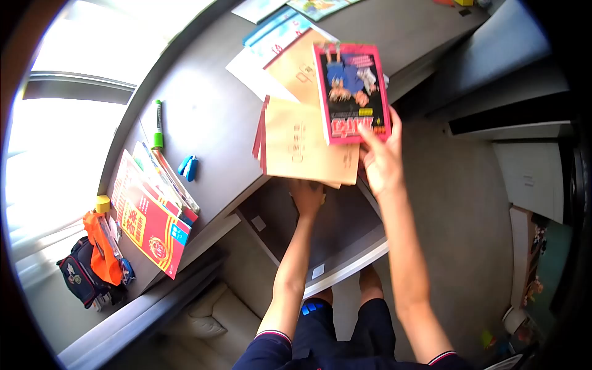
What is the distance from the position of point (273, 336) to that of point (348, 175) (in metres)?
0.316

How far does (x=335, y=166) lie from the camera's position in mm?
341

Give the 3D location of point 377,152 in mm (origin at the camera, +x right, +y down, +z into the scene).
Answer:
(130, -63, 282)

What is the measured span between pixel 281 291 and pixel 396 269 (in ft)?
0.804

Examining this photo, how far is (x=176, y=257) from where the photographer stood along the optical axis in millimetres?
396

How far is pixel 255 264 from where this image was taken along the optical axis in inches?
53.15

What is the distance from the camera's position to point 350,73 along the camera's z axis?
0.899 feet

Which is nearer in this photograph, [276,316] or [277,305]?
[276,316]

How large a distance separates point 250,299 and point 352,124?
1523mm

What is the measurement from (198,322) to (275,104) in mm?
1378

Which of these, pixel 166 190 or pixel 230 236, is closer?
pixel 166 190

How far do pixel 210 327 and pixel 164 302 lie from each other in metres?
0.479

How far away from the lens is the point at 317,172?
0.355m

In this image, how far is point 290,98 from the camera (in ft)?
1.028

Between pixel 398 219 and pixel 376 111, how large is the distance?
0.191 meters

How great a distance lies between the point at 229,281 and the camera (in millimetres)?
1380

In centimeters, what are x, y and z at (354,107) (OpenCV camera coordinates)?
(10.0, -14.5, 29.5)

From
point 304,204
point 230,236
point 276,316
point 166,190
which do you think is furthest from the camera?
point 230,236

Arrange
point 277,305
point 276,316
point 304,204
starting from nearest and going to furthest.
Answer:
point 276,316
point 277,305
point 304,204

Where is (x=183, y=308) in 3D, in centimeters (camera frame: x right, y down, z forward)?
(-75.9, 78.7, 92.4)

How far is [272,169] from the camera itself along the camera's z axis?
37.8 cm

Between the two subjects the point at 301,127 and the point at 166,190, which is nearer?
the point at 301,127

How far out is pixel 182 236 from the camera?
383 millimetres
